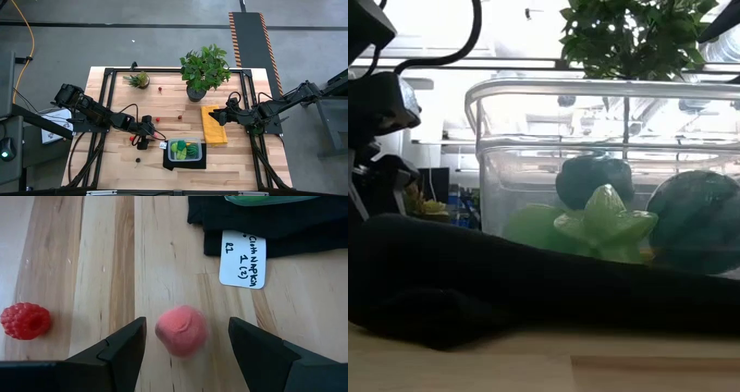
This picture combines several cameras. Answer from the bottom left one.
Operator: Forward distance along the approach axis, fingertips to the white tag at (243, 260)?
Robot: 4.4 centimetres
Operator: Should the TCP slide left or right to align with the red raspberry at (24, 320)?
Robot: left
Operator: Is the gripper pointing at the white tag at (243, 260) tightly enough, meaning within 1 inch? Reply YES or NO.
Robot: NO
